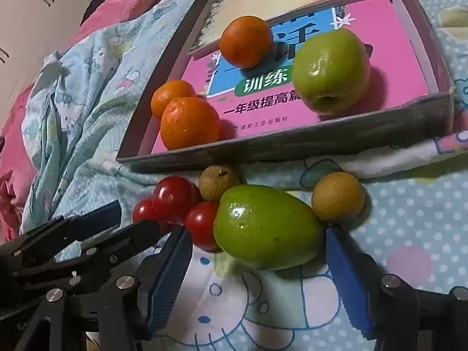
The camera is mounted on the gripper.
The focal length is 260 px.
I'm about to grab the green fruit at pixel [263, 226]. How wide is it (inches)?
2.0 in
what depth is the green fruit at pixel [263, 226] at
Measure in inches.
4.2 in
